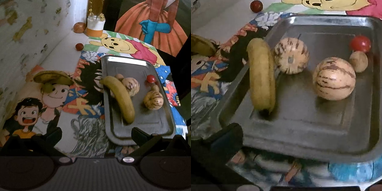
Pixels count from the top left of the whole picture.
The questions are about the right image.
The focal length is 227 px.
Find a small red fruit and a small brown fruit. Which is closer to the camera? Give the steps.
Small red fruit: pixel (360, 44), depth ≈ 34.3 cm
Small brown fruit: pixel (358, 61), depth ≈ 31.1 cm
Compare the depths: 31.1 < 34.3
Answer: small brown fruit
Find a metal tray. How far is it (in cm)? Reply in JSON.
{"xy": [324, 144], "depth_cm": 23.6}
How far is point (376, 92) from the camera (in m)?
0.28
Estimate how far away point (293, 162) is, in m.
0.22
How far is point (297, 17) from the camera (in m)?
0.45
